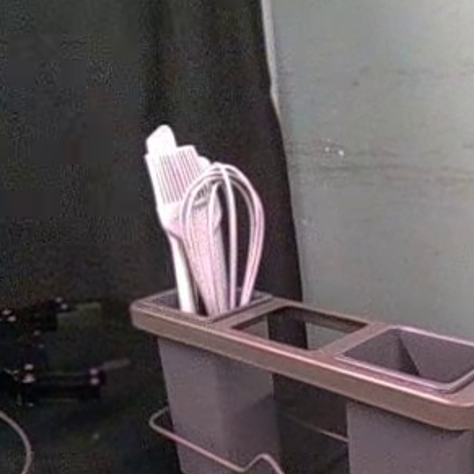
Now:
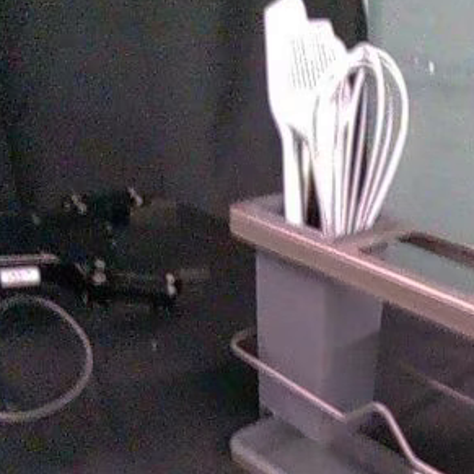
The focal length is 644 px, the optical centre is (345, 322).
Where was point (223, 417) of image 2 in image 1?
out of view
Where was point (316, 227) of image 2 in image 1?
[203, 311]
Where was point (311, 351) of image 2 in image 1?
[212, 417]
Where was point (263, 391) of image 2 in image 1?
[183, 461]
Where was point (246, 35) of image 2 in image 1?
hidden
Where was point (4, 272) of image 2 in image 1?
out of view
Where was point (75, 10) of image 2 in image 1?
[8, 142]
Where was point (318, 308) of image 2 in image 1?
[210, 380]
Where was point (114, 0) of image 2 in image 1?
[43, 129]
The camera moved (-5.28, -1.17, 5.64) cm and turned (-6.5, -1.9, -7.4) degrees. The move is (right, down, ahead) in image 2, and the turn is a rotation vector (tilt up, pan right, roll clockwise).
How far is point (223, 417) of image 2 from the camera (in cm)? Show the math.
Match in image 1: out of view, so can't triangulate
Estimated depth ~ 43.8 cm
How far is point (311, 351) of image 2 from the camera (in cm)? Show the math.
Match in image 1: (212, 417)
Lens distortion: small
Without the rotation = (212, 417) rotated by (6.5, 1.9, 7.4) degrees = (229, 327)
Shift in x = 229 - 311 = -82 px
Pixels from centre = 229 - 345 = -116 px
Depth = (focal length * move right - pixels from centre * move ahead) / shift = (644 * (-5.28) - (-116) * 5.64) / (-82) = (-3400.32 - (-654.24)) / (-82) = -2746.08 / (-82) = 33.5 cm
